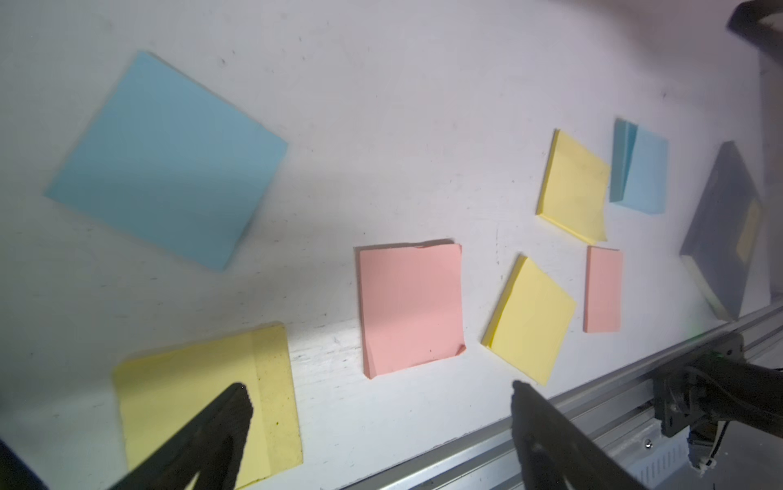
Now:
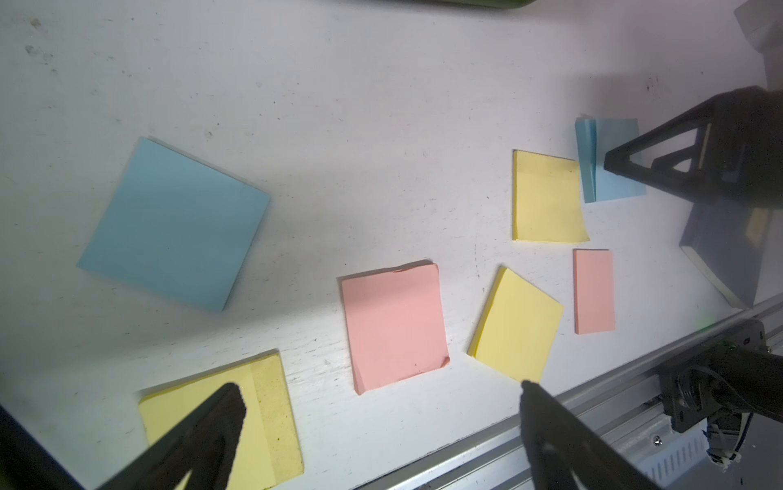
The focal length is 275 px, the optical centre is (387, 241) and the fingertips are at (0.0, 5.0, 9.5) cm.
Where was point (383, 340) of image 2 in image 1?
[399, 321]
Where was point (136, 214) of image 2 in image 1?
[126, 141]
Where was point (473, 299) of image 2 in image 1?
[491, 286]
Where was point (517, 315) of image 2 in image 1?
[533, 307]
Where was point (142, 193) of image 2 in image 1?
[135, 117]
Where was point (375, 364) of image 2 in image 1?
[388, 346]
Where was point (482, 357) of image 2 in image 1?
[496, 348]
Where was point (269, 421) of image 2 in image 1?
[268, 402]
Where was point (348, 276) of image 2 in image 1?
[367, 247]
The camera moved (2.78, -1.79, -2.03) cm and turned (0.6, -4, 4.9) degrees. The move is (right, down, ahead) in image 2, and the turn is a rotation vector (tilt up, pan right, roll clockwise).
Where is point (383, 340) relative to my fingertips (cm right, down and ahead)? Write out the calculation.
Match in image 1: (399, 321)
Lens distortion: small
Without the rotation = (399, 321) rotated by (-0.6, 4, -4.9) degrees = (425, 322)
Parallax in x = 425 − 383 = 42 px
Pixels from centre = 425 − 387 = 38 px
Depth = (focal length × move right − pixels from centre × move ahead) / parallax = (275 × 2.78 − 38 × (-2.03)) / 42 = (764.5 − (-77.14)) / 42 = 841.64 / 42 = 20.0 cm
Right of the camera ≈ -0.3 cm
Down from the camera ≈ 6.7 cm
Offset = (right, down, depth) − fingertips = (-0.3, 6.7, 20.0) − (0.0, 5.0, 9.5) = (-0.3, 1.7, 10.5) cm
Would closing now pinch that exact spot? no
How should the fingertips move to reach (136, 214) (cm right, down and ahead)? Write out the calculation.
Match in image 1: (126, 141)
Lens distortion: small, but non-square pixels can throw off triangulation
Depth by eye ≈ 16.3 cm
Right of the camera = (x − centre x) × depth / focal length = (136 − 387) × 16.3 / 275 = -14.9 cm
Down from the camera = (y − centre y) × depth / focal length = (214 − 241) × 16.3 / 275 = -1.6 cm
Offset = (right, down, depth) − fingertips = (-14.9, -1.6, 16.3) − (0.0, 5.0, 9.5) = (-14.9, -6.6, 6.8) cm
Would closing now pinch that exact spot? no
